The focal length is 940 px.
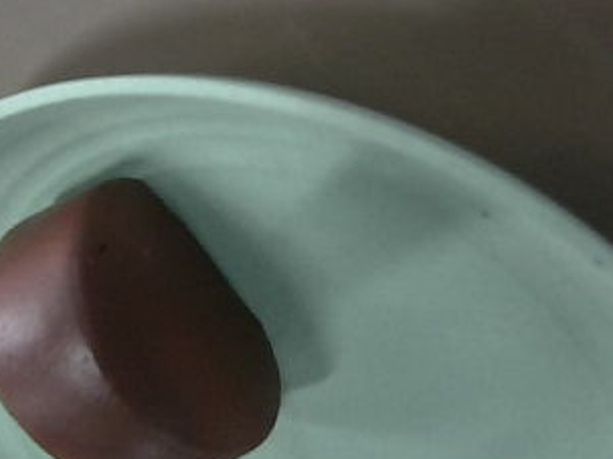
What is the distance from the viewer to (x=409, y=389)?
7.71 inches

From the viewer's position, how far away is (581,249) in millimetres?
136

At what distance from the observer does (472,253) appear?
171mm

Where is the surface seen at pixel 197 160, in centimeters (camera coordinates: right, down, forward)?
(-2.1, -1.3, 17.9)

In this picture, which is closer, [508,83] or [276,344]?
[508,83]

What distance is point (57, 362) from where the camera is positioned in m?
0.167

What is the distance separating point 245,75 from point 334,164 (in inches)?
0.90

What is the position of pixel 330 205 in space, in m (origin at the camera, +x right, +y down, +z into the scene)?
(0.004, -0.005, 0.175)

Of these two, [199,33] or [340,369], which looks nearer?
[199,33]

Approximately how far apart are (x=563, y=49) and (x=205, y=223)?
77 millimetres

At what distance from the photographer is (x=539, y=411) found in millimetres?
188

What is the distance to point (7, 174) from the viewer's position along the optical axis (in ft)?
0.621

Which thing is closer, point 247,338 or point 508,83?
point 508,83

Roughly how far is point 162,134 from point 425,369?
70 millimetres

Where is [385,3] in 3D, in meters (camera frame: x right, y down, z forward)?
(0.013, -0.037, 0.152)

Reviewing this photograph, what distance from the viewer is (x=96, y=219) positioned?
6.68 inches

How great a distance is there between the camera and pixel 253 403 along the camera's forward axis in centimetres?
18.6

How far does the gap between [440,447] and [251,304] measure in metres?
0.049

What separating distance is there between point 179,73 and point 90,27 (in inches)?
0.77

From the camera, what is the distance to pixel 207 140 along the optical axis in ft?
0.570

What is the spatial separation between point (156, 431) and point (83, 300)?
0.091 ft
